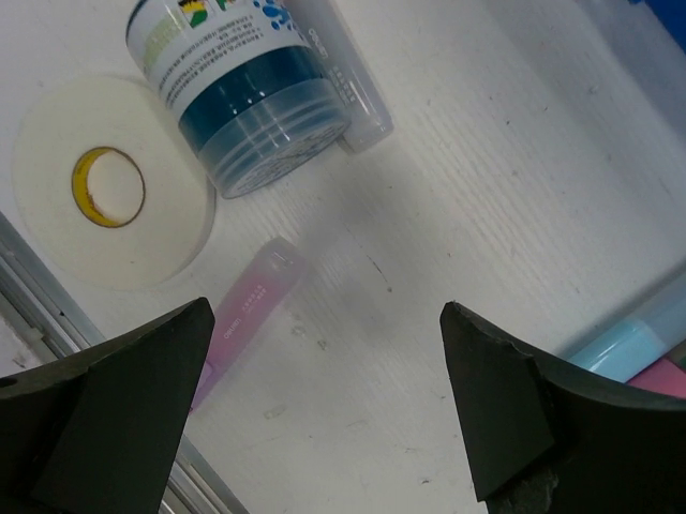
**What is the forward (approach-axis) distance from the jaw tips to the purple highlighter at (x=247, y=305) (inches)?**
about 1.7 inches

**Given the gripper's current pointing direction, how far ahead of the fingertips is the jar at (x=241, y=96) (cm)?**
about 5.6 centimeters

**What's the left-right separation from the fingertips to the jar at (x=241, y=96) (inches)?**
left 1.2 inches

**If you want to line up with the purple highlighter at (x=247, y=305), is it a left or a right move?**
left

